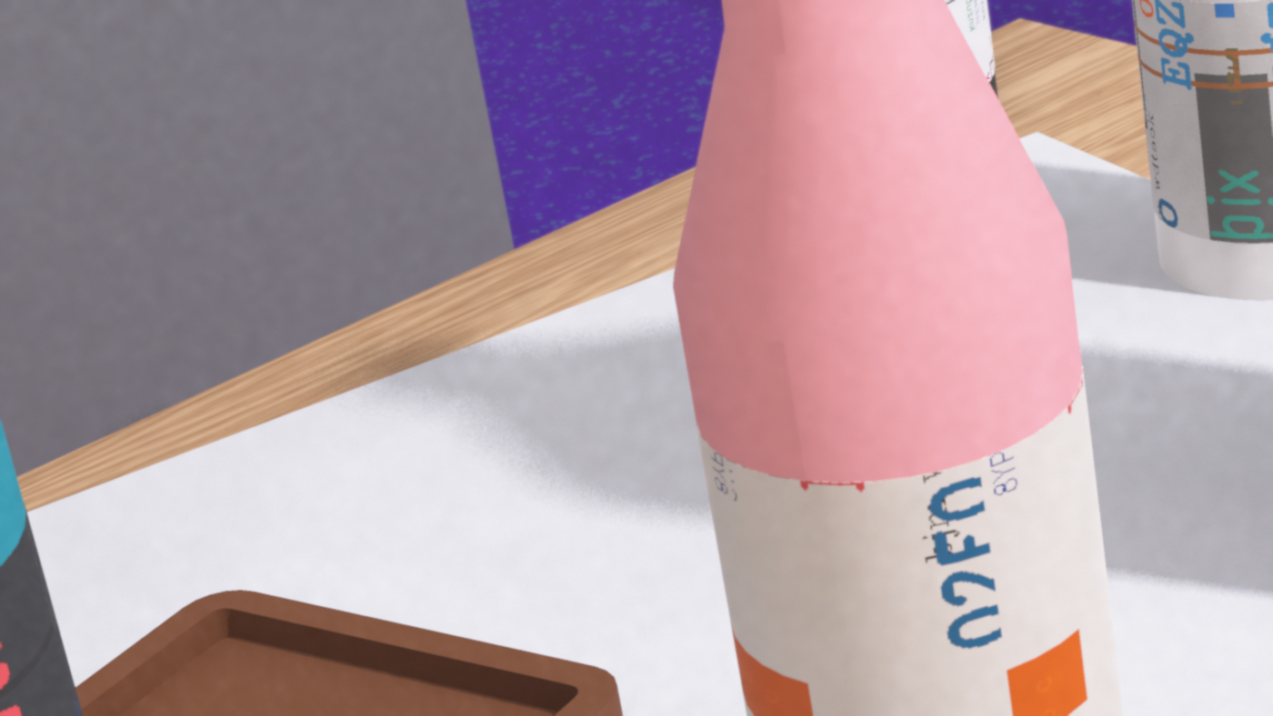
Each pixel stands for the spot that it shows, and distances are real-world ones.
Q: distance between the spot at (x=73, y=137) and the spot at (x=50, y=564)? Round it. Approximately 17in
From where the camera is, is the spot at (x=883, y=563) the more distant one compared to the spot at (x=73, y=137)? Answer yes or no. No
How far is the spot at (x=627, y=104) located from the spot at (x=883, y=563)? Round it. Approximately 99in
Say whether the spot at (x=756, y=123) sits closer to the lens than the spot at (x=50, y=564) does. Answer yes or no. Yes
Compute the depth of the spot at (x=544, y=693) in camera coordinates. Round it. Approximately 25in
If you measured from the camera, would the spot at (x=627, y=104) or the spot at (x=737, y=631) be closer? The spot at (x=737, y=631)
